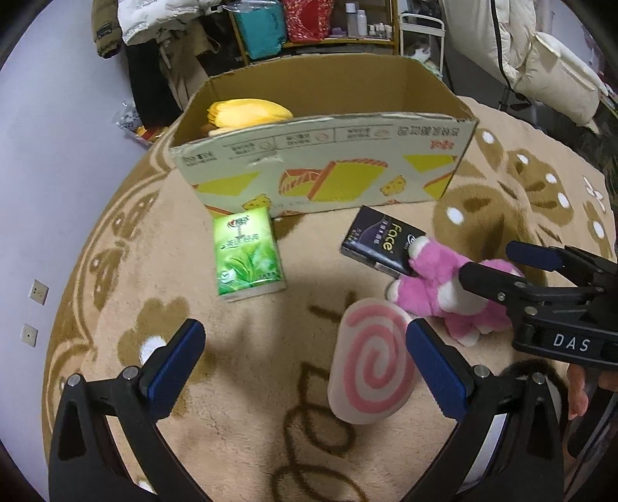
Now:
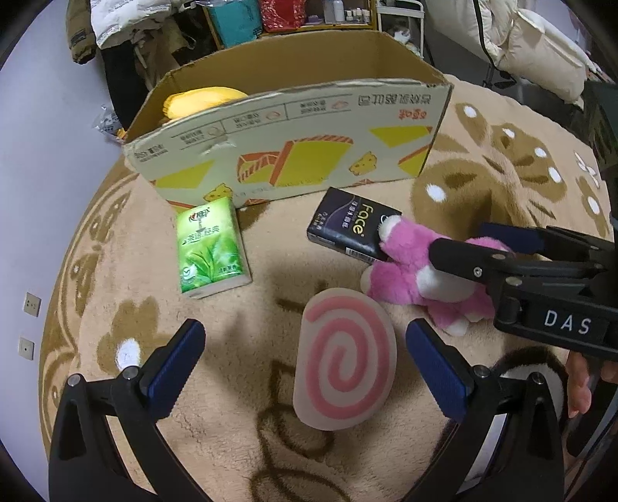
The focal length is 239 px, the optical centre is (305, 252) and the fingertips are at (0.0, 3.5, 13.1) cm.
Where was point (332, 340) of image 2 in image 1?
[368, 343]
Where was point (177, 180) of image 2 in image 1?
[219, 187]
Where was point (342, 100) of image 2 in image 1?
[384, 129]
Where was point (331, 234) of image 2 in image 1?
[364, 249]
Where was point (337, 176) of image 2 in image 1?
[368, 195]
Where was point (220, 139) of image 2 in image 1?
[269, 154]
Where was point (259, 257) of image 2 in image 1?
[294, 266]
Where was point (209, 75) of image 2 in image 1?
[247, 85]
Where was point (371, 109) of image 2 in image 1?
[408, 138]
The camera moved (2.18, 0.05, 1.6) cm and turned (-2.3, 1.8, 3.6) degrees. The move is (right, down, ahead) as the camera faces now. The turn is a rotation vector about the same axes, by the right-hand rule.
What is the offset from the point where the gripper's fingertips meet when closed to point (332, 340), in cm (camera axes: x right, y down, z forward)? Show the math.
Same point in image 1: (368, 343)
Lens distortion: too large to triangulate
Depth ≈ 11.7 cm
Right of the camera ≈ 1.4 cm
Down from the camera ≈ 4.6 cm
From the fingertips = (right, down, depth) - fingertips = (1.4, 4.6, 11.7) - (0.0, 3.5, 13.1) = (1.4, 1.1, -1.4) cm
Between the fingers? yes
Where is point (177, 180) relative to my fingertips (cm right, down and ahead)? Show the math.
Same point in image 1: (219, 187)
Lens distortion: too large to triangulate
Depth ≈ 16.5 cm
Right of the camera ≈ -10.3 cm
Down from the camera ≈ -5.7 cm
From the fingertips = (right, down, depth) - fingertips = (-10.3, -5.7, 16.5) - (0.0, 3.5, 13.1) = (-10.3, -9.2, 3.4) cm
Between the fingers? no
